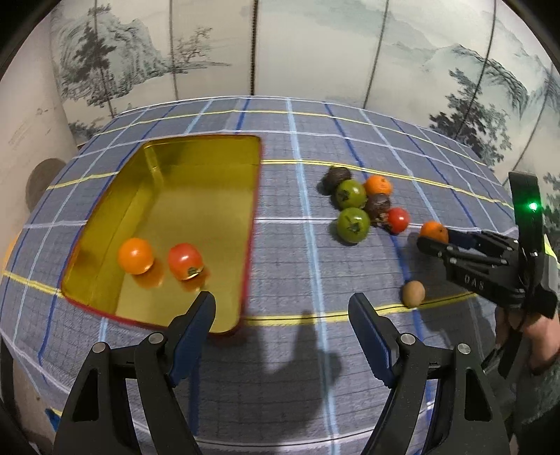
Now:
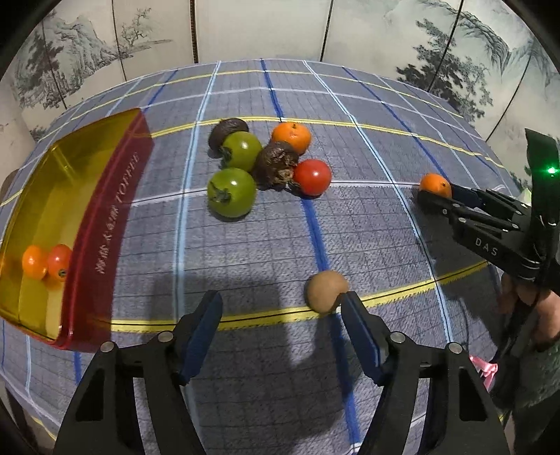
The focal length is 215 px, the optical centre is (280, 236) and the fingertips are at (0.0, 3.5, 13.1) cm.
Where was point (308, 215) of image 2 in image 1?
[395, 246]
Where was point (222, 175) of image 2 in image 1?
[351, 212]
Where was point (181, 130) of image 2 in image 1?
[285, 163]
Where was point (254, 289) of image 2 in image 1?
[370, 292]
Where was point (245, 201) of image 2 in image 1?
[365, 232]
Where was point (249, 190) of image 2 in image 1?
[367, 225]
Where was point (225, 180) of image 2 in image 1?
[353, 216]
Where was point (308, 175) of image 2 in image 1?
[397, 218]
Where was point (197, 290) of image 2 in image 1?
[332, 292]
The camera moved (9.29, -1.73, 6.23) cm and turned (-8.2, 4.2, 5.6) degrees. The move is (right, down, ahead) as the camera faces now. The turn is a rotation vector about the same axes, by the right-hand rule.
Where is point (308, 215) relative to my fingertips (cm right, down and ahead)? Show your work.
Same point in image 1: (395, 246)
Lens distortion: too large to triangulate
Depth by eye ≈ 17.0 cm
Right of the camera = (x − centre x) × depth ÷ focal length = (308 − 280) × 17.0 ÷ 215 = 2.2 cm
Down from the camera = (y − centre y) × depth ÷ focal length = (215 − 236) × 17.0 ÷ 215 = -1.7 cm
From the fingertips = (right, down, depth) − fingertips = (2.2, -1.7, 17.0) − (0.0, 3.5, 13.1) = (2.2, -5.2, 3.9) cm
If I closed now, would that point be between the fingertips? no
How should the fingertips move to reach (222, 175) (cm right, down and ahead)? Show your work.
Same point in image 1: (351, 212)
Lens distortion: too large to triangulate
Depth by eye ≈ 14.1 cm
Right of the camera ≈ -4.0 cm
Down from the camera ≈ -4.2 cm
From the fingertips = (right, down, depth) − fingertips = (-4.0, -4.2, 14.1) − (0.0, 3.5, 13.1) = (-4.0, -7.7, 1.0) cm
If I closed now, would that point be between the fingertips? no
